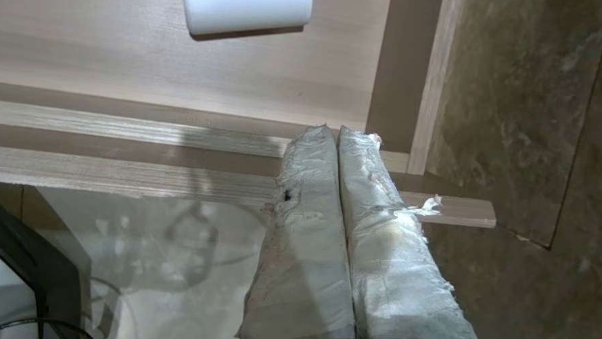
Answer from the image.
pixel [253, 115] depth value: 44.6 cm
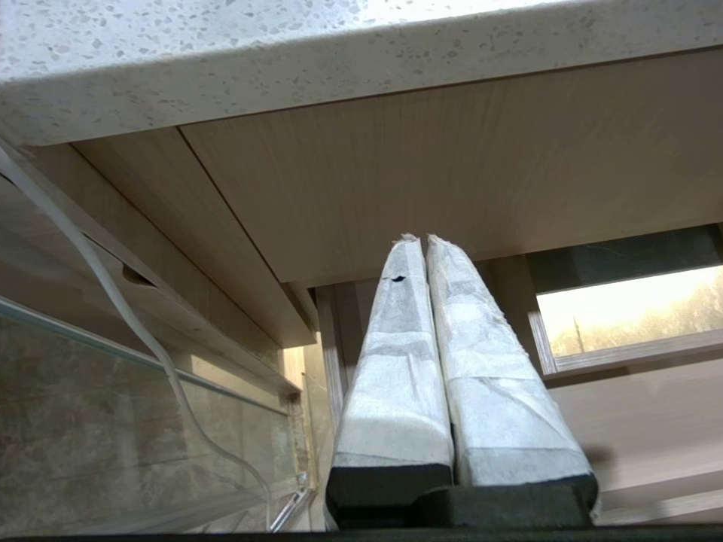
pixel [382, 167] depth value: 32.1 cm
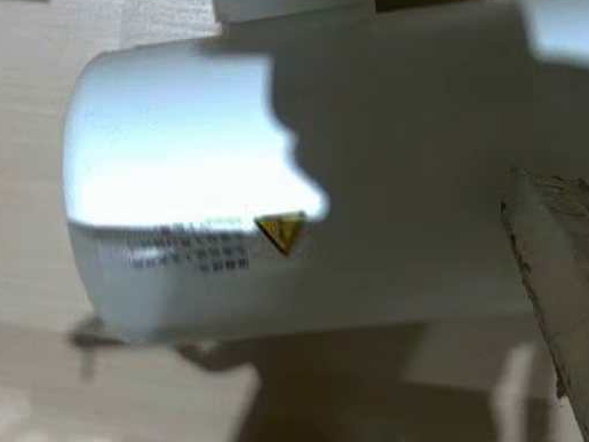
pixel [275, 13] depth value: 15.5 cm
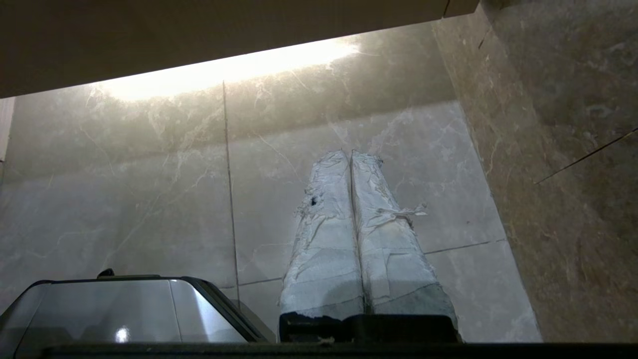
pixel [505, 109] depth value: 56.1 cm
